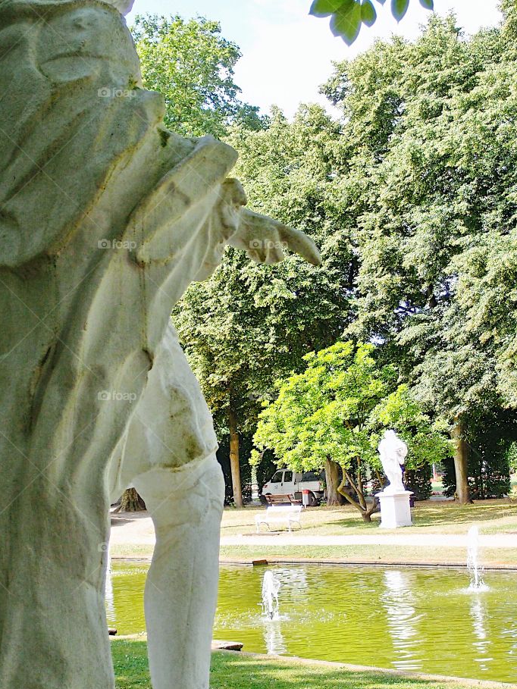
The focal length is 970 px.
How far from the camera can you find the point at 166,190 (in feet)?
8.29

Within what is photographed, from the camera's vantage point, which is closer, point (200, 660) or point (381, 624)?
point (200, 660)

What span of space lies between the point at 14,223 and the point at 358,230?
30.4 m

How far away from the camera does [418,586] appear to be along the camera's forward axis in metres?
14.4

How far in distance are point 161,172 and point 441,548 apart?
16641 mm

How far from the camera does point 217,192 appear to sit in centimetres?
267

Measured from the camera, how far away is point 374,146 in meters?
33.9

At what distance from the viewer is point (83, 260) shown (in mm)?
2441

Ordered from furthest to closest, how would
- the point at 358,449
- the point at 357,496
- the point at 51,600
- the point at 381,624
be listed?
the point at 357,496, the point at 358,449, the point at 381,624, the point at 51,600

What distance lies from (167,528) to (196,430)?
292 mm

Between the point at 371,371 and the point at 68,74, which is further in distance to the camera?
the point at 371,371

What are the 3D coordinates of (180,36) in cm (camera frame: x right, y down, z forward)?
(-287, -1129, 3560)

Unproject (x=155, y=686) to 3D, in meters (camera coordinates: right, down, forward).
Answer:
(-0.28, 0.94, 2.66)

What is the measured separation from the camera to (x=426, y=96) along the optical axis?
30991 mm

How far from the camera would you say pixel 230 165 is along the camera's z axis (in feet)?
8.76

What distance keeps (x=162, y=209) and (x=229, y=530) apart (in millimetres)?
26180

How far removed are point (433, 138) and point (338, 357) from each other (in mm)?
7386

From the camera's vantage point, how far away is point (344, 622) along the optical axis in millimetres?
11863

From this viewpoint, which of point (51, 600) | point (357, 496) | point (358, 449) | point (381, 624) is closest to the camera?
point (51, 600)

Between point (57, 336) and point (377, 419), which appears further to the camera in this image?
point (377, 419)

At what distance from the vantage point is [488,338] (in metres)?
27.8

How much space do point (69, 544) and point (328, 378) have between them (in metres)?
25.8

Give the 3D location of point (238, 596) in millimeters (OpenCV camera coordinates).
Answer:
(-306, 3835, 14767)
